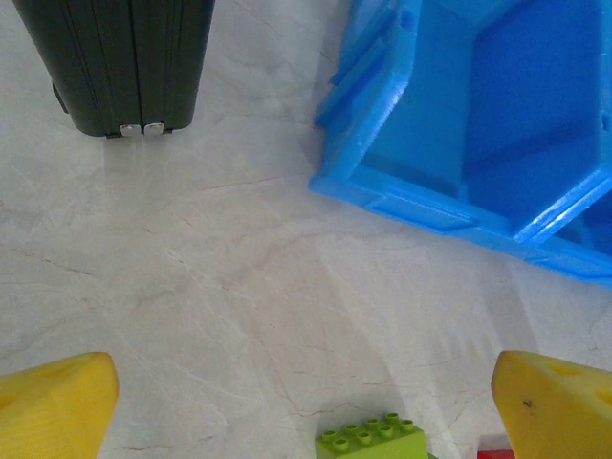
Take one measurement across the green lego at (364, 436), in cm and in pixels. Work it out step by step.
Actual span ≈ 6.5 cm
Edges: (321, 436), (425, 436)
Span in pixels = 425 - 321 = 104 px
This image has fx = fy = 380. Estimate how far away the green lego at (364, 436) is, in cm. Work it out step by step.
Distance = focal length * actual span / span in pixels = 380 * 6.5 / 104 = 23.8 cm
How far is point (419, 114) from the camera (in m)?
0.317
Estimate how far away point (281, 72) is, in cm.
27.9
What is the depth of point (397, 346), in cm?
27.6
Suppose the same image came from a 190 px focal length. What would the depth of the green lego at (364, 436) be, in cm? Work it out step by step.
Distance = focal length * actual span / span in pixels = 190 * 6.5 / 104 = 11.9 cm
